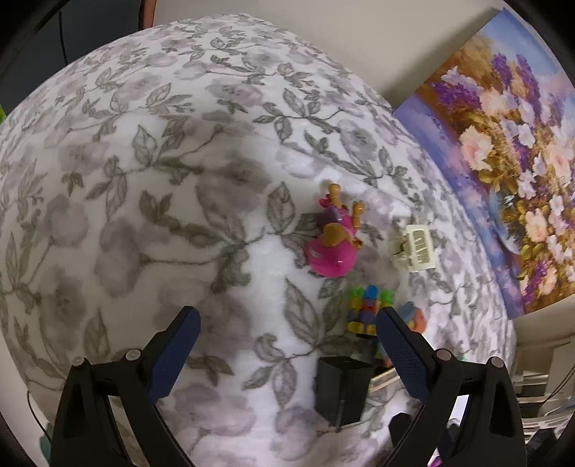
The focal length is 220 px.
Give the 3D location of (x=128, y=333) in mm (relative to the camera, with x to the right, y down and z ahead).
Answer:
(-117, 65, 124)

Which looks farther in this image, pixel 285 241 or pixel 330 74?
pixel 330 74

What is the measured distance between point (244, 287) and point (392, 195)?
0.691 ft

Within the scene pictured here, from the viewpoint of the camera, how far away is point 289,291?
6.91 inches

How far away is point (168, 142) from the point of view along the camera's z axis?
0.17 m

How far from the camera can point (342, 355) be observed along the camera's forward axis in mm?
175

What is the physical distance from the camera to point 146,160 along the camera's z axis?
161 mm

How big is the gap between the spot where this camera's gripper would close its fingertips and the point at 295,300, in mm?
46

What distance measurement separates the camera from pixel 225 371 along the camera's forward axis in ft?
0.46

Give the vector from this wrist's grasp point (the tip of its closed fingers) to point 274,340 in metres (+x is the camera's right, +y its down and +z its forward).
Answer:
(-0.009, 0.038, 0.030)

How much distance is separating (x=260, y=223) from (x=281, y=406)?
0.508ft

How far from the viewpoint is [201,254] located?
0.16 meters

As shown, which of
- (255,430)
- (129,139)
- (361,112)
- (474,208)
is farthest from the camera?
(474,208)

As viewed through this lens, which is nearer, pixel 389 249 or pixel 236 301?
pixel 236 301

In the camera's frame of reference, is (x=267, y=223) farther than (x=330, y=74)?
No

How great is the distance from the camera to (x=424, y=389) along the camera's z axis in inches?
2.21

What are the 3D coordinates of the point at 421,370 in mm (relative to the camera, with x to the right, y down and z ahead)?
(51, 47, 62)

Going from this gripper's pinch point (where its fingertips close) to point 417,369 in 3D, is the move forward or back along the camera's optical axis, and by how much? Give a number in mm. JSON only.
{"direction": "back", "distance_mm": 66}

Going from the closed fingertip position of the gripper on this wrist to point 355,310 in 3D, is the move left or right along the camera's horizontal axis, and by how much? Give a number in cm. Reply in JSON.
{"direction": "right", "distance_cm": 5.7}

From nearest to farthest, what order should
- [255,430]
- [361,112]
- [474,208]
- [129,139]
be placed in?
[255,430] < [129,139] < [361,112] < [474,208]

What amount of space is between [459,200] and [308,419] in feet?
1.45

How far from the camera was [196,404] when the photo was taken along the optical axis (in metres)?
0.12

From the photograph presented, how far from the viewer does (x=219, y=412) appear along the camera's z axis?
0.13m

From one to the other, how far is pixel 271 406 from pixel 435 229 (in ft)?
0.91

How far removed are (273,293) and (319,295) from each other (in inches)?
1.61

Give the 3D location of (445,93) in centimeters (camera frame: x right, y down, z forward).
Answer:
(27.8, -26.8, 23.6)

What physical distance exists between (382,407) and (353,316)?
12.3 cm
